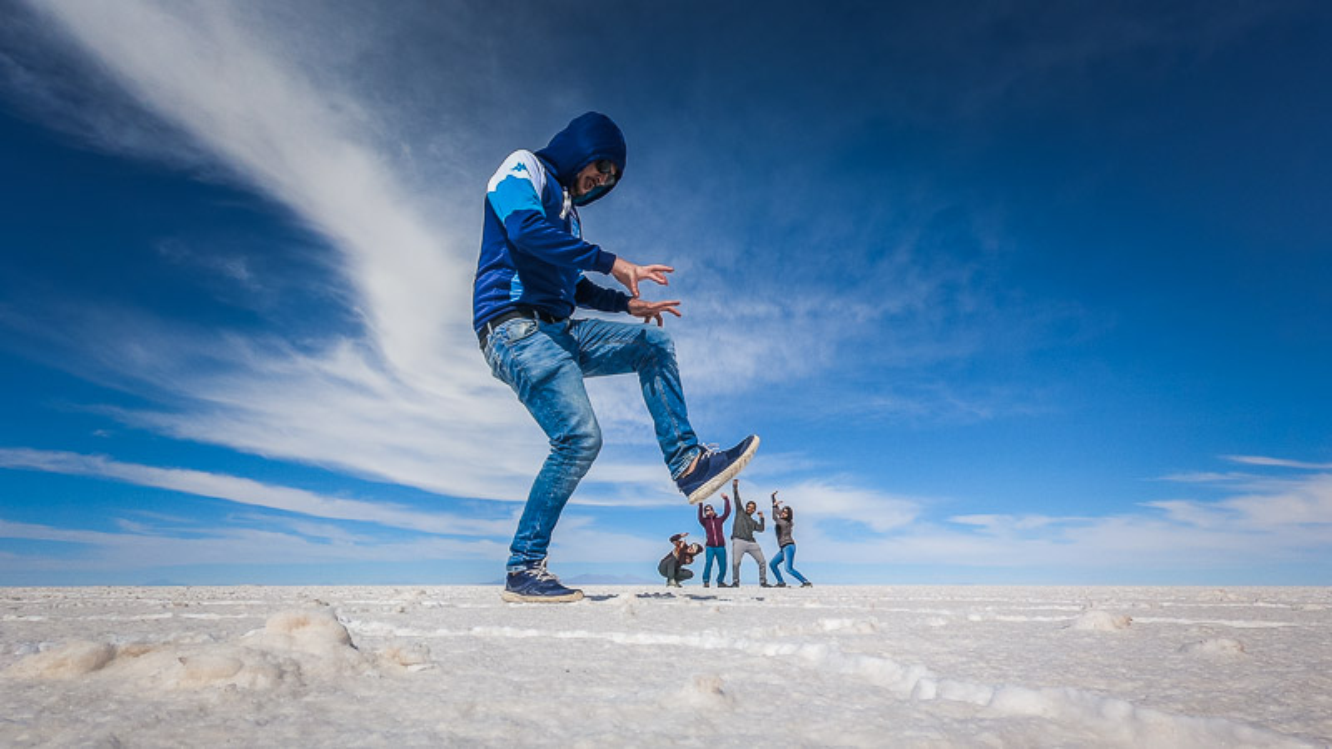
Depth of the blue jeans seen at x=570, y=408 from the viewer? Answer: 2.61 m
